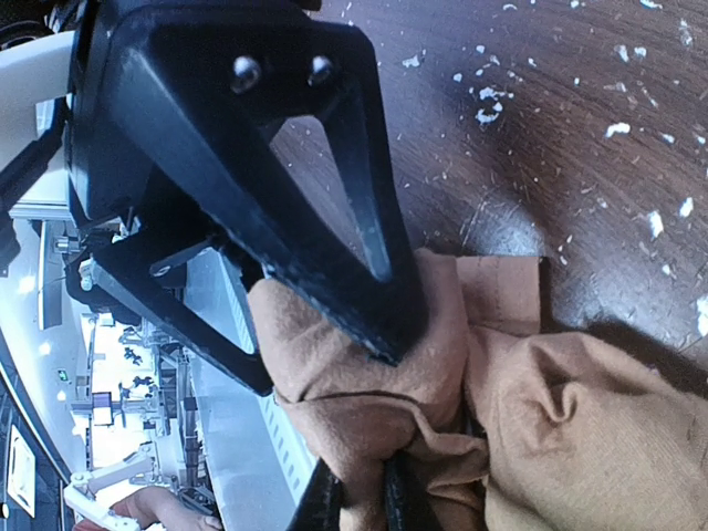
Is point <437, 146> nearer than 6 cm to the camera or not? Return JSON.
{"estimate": false}
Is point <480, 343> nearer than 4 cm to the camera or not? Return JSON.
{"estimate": false}
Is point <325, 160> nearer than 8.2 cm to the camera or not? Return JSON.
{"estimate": false}
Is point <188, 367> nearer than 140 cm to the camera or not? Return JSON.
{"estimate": true}
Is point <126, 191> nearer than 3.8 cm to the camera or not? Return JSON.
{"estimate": false}
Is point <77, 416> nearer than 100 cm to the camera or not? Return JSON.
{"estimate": false}
